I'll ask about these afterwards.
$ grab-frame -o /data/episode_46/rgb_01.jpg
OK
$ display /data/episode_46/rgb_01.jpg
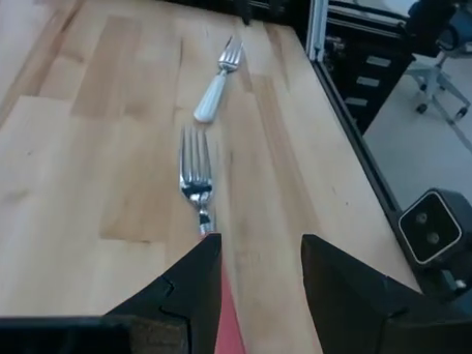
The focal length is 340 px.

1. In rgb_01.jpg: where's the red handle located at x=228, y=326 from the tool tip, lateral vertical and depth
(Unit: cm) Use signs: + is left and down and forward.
+1.3, +8.2, +5.5
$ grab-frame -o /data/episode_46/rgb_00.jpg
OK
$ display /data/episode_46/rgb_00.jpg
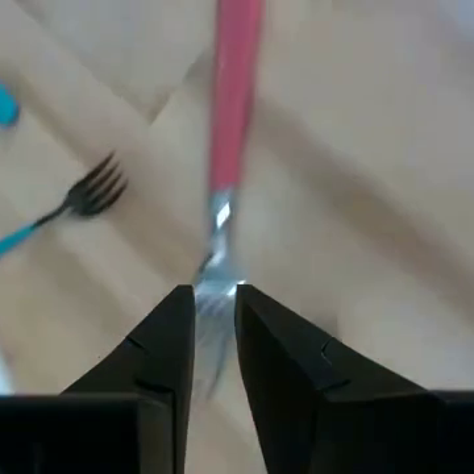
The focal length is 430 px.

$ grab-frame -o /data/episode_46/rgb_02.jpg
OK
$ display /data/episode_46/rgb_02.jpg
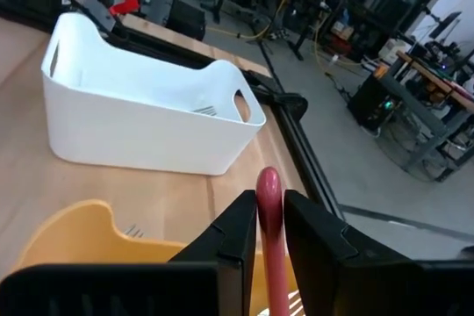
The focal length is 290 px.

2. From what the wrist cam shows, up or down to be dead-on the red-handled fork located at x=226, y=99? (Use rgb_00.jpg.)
up
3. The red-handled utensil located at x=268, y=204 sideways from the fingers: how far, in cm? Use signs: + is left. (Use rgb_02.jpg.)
+0.4
